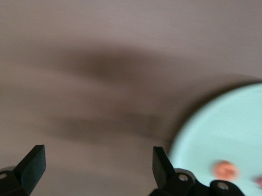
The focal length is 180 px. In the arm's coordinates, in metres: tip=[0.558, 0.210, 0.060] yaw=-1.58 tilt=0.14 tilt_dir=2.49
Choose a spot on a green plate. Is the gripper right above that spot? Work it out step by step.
Green plate: at (224, 125)
Spot straight below the gripper: (107, 120)
Offset right in the picture ≈ 0.138 m
Offset up in the picture ≈ -0.003 m
Picture right, in the arm's axes = (cos(yaw), sin(yaw)) = (cos(-1.58), sin(-1.58)) = (-0.009, -1.000)
Picture up, in the arm's axes = (-sin(yaw), cos(yaw)) = (1.000, -0.009)
Move = offset right * picture right + offset up * picture up = 0.138 * (-0.009, -1.000) + (-0.003) * (1.000, -0.009) = (-0.004, -0.138) m
Target = tip + move = (0.558, 0.210) + (-0.004, -0.138) = (0.554, 0.072) m
Length of the move = sqrt((-0.004)^2 + (-0.138)^2) = 0.138 m
Lined up (within 0.02 m)? 0.138 >= 0.02, so no
